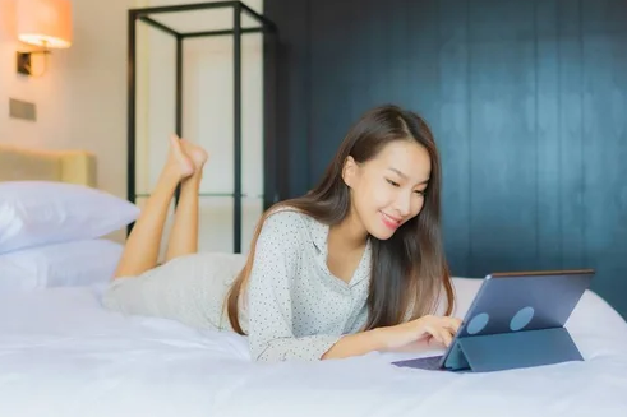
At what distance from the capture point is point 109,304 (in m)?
1.89

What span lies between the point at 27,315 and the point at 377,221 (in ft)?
2.57

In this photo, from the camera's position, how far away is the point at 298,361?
3.95 ft

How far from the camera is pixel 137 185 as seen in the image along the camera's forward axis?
12.1 ft

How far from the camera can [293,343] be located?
49.5 inches

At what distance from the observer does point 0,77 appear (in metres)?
2.58

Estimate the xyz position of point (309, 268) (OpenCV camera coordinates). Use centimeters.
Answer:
(-1, 11, 145)

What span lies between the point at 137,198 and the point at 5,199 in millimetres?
1516

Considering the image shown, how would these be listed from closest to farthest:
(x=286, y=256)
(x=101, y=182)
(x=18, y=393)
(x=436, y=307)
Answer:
(x=18, y=393) → (x=286, y=256) → (x=436, y=307) → (x=101, y=182)

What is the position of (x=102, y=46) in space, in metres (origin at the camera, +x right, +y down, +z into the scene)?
(-0.90, -0.70, 3.26)

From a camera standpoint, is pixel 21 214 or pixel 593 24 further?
pixel 593 24

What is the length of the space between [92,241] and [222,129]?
1.47 meters

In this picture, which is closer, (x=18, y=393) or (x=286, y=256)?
(x=18, y=393)

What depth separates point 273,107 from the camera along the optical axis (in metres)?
3.58

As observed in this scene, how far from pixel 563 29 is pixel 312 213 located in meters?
2.27

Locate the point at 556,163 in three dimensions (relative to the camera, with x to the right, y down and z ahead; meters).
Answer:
(1.05, -0.19, 3.31)

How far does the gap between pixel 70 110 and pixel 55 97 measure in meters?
0.11

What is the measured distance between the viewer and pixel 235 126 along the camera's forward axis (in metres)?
3.14

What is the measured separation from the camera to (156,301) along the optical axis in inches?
72.1

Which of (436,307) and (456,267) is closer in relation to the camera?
(436,307)

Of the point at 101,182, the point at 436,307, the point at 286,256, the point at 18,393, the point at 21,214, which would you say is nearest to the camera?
the point at 18,393

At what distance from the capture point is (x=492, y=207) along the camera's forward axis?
3364mm

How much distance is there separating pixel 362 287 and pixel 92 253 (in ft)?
3.28
